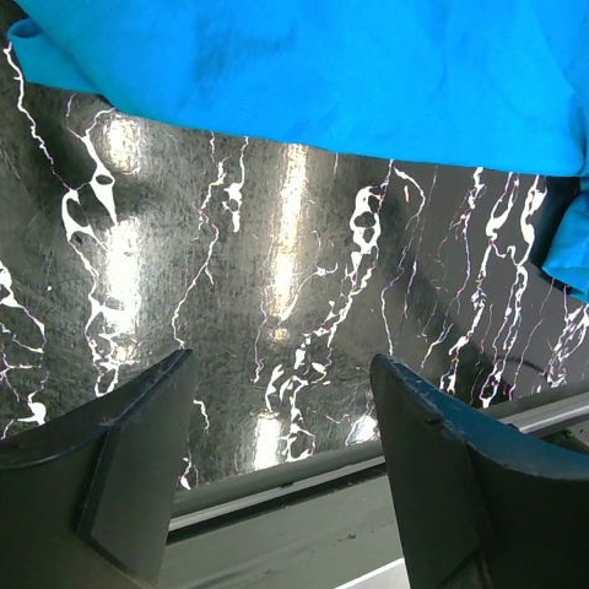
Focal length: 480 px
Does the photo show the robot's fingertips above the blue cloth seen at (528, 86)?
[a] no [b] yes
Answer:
a
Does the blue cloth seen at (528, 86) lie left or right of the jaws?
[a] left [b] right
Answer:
b
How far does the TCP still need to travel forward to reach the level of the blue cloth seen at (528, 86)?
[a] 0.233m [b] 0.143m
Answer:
a
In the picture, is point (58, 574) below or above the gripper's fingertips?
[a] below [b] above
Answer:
a
